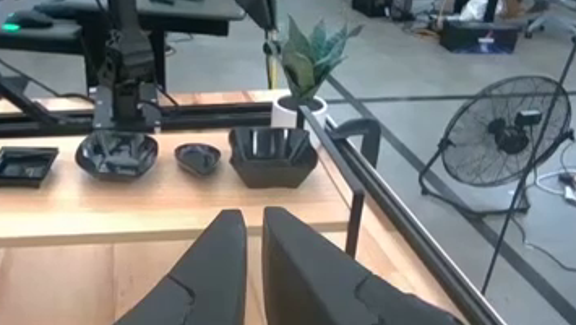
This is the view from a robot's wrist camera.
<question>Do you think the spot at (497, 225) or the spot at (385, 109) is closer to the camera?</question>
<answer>I'd say the spot at (497, 225).</answer>
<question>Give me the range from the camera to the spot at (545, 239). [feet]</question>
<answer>7.6 feet.</answer>
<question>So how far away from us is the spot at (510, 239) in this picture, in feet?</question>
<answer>7.5 feet or so.</answer>
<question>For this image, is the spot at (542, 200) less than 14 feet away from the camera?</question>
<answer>Yes</answer>
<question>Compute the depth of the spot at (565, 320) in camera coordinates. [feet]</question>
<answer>Roughly 6.2 feet.</answer>
